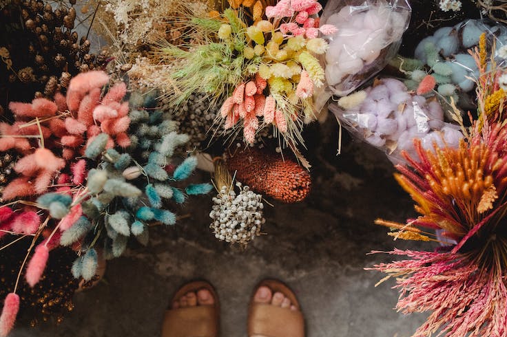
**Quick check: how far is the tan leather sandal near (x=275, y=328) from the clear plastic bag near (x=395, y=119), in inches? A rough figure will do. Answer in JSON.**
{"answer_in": 18}

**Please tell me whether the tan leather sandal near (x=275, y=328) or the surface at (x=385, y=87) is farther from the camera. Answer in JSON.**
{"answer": "tan leather sandal near (x=275, y=328)"}

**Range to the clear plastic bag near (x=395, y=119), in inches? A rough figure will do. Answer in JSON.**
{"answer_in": 30}

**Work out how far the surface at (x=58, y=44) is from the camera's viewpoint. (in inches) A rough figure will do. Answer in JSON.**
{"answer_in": 28}

